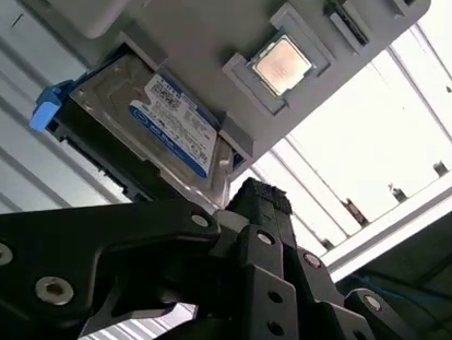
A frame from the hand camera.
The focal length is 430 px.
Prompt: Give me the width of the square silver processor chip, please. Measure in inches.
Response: Approximately 1.3 in.

